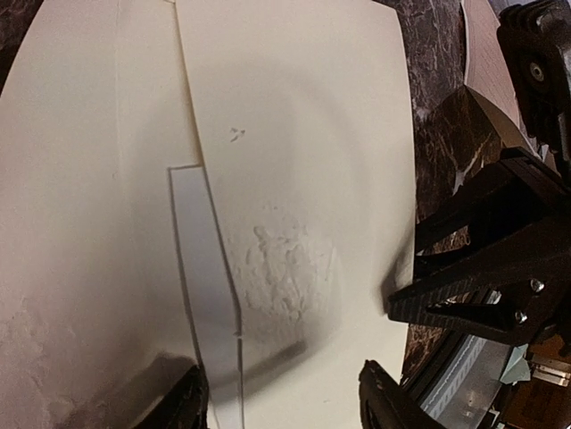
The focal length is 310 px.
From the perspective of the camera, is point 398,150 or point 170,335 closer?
point 170,335

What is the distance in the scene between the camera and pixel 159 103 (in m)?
0.077

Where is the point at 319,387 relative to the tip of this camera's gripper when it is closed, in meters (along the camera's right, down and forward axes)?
(0.016, 0.021, 0.028)

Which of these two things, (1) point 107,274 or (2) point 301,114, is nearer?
(1) point 107,274

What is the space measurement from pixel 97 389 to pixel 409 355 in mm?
182

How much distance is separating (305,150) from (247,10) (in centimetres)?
5.3

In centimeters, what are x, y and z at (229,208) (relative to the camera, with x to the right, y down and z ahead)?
(-1.4, -0.2, 9.1)

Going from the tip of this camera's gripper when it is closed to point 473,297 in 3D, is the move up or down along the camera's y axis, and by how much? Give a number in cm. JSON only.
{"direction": "down", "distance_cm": 2.3}

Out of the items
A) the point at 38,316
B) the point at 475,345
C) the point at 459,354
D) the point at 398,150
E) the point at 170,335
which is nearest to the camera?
the point at 38,316

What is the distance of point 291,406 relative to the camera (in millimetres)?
112

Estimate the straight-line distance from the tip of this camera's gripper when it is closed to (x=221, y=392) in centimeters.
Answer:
2.4

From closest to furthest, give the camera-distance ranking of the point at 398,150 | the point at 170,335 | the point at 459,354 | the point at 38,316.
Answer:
1. the point at 38,316
2. the point at 170,335
3. the point at 398,150
4. the point at 459,354

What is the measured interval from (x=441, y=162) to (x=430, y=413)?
0.229 metres

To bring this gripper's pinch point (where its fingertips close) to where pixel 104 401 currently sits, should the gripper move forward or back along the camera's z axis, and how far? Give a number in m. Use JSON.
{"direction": "back", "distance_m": 0.019}

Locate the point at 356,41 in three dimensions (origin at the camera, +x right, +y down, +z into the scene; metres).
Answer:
(0.033, -0.074, 0.113)

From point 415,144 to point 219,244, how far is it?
0.120 metres

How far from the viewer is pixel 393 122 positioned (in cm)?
12.8

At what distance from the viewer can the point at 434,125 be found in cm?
16.3

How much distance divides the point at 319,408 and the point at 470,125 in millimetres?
220

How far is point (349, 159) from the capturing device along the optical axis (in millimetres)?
115

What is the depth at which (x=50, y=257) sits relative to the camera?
65 mm

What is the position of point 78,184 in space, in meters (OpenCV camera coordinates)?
(-0.052, -0.008, 0.068)

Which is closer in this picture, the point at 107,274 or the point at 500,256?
the point at 107,274

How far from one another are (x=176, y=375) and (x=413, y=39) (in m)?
0.201

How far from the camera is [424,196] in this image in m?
0.162

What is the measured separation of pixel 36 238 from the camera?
6.2 cm

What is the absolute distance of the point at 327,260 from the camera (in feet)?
0.370
